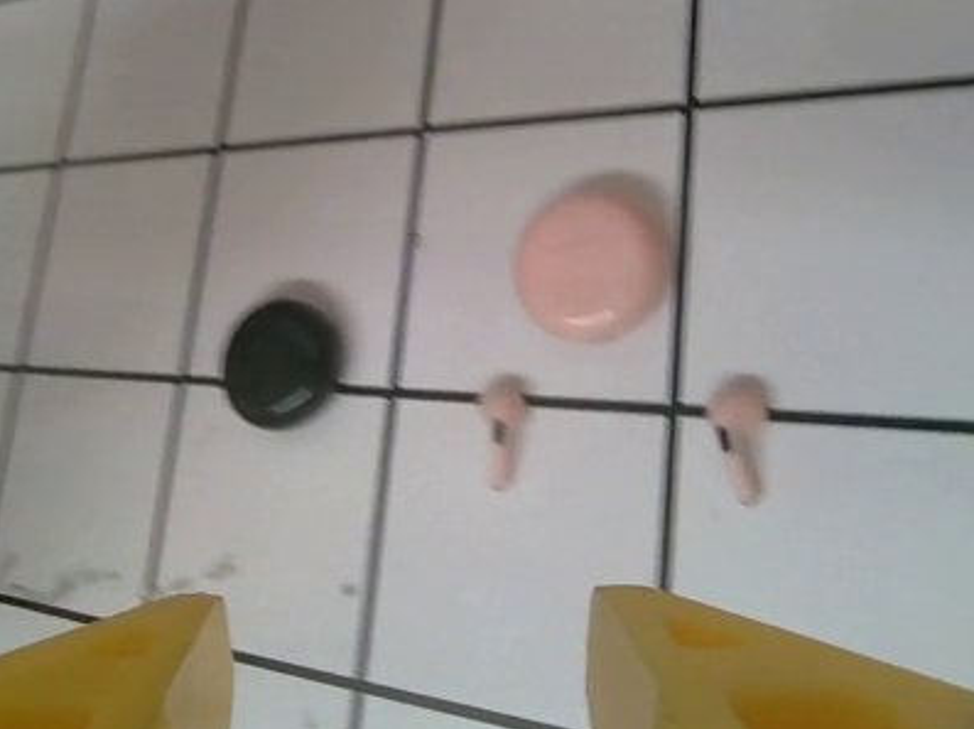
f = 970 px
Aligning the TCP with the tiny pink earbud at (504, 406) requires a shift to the right.
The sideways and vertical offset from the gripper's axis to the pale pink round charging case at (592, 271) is 6.1 cm right and 5.9 cm down.
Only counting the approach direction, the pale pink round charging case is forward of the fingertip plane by 20.4 cm.
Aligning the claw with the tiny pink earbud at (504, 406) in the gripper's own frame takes 3.6 cm right and 10.6 cm down.
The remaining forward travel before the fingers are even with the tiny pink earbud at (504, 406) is 19.9 cm.
